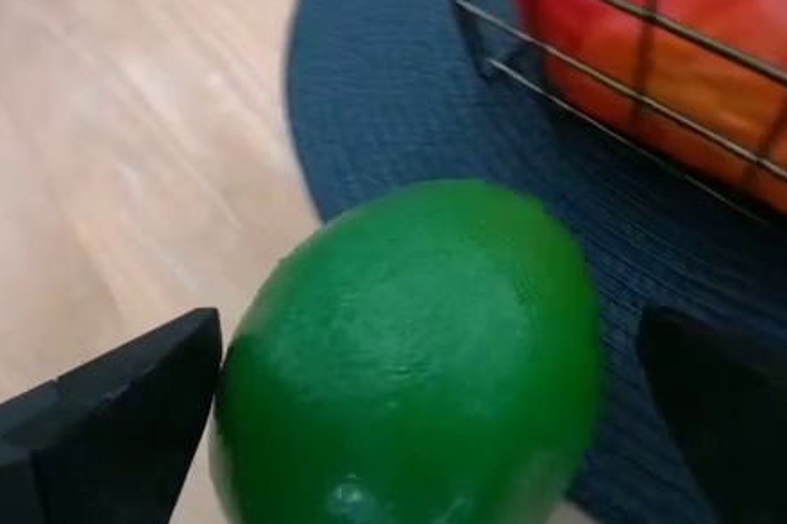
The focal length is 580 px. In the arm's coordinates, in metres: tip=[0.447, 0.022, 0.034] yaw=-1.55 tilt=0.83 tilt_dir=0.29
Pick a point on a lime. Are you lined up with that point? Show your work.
Lime: at (414, 360)
Where the gripper would land if lowered vertically: (428, 328)
Offset right in the picture ≈ 0.002 m
Offset up in the picture ≈ -0.011 m
Picture right, in the arm's axes = (cos(yaw), sin(yaw)) = (cos(-1.55), sin(-1.55)) = (0.021, -1.000)
Picture up, in the arm's axes = (-sin(yaw), cos(yaw)) = (1.000, 0.021)
Move = offset right · picture right + offset up · picture up = 0.002 · (0.021, -1.000) + (-0.011) · (1.000, 0.021) = (-0.011, -0.002) m
Target = tip + move = (0.447, 0.022) + (-0.011, -0.002) = (0.436, 0.020) m
Length of the move = √((-0.011)² + (-0.002)²) = 0.011 m
Lined up (within 0.02 m)? 0.011 < 0.02, so yes
